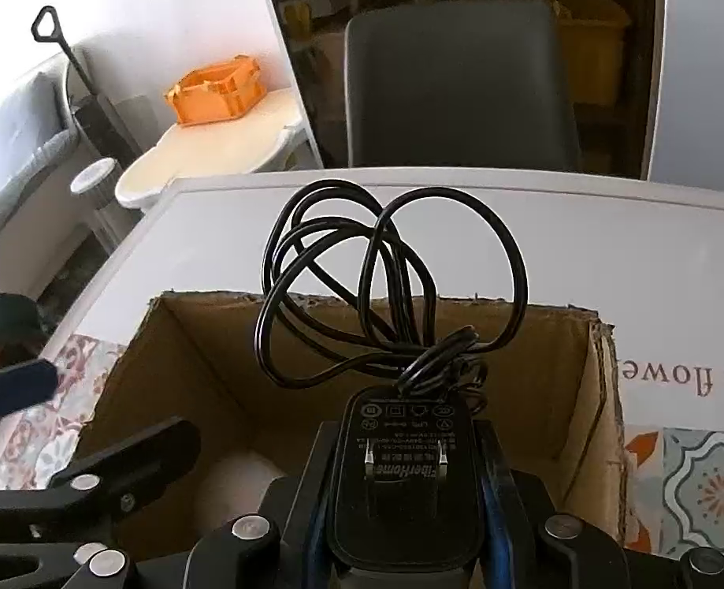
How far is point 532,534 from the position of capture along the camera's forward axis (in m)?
0.073

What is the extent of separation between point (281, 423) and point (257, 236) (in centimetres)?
27.4

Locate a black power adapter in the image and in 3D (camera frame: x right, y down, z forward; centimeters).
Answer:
(408, 492), at (0.8, 3.8, 8.7)

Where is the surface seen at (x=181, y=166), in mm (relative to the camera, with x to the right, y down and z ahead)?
(-525, -368, 1305)

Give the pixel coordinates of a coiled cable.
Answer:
(383, 283)

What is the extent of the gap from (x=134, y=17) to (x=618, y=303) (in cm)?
187.9

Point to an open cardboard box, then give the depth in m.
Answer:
(564,370), 0.205 m

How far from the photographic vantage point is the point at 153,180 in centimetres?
130.3

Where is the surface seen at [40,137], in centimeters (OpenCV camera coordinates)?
(-140.9, -68.5, 169.7)

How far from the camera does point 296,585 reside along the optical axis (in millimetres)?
67

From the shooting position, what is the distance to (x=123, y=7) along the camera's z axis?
57.23 inches

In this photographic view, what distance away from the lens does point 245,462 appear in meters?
0.314

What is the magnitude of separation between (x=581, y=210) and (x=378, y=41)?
507mm

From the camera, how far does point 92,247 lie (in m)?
1.950

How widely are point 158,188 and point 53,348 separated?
85.4 cm

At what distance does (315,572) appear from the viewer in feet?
0.240

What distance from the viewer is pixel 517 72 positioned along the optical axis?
70.9 cm

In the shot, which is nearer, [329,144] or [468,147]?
[468,147]

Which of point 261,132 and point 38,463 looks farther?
point 261,132

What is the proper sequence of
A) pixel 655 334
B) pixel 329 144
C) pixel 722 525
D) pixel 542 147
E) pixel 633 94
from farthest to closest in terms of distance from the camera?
pixel 329 144
pixel 633 94
pixel 542 147
pixel 655 334
pixel 722 525
